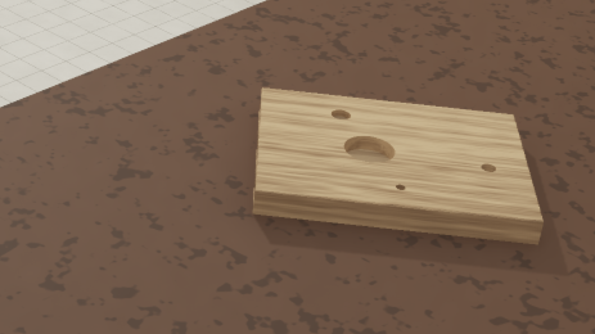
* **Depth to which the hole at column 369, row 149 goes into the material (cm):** 0.7cm
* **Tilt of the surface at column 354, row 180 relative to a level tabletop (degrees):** 0 degrees
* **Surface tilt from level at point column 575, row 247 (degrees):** 0 degrees
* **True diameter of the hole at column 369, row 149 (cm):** 2.4cm
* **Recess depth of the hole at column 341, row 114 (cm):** 0.4cm
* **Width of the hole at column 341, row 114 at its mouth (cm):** 1.0cm
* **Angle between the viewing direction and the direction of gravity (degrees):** 59 degrees
